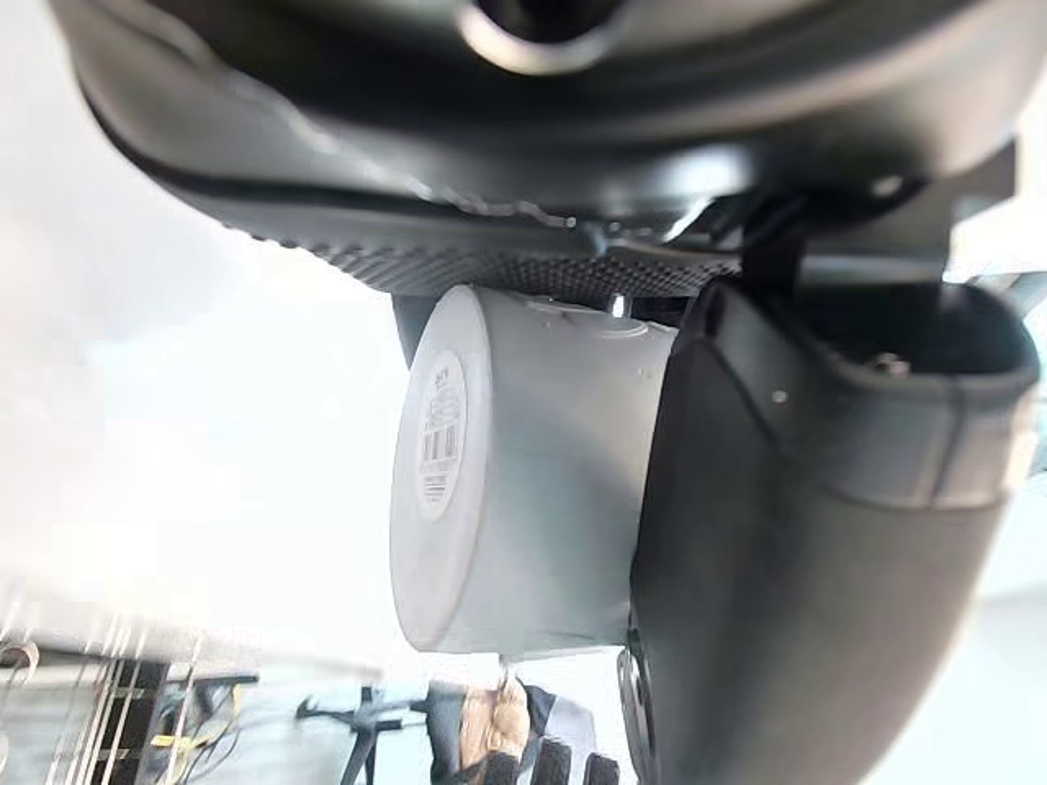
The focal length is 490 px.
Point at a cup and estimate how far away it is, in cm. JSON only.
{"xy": [524, 466], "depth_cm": 7.0}
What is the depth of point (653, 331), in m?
0.087
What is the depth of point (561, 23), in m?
0.038
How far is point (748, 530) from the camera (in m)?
0.051
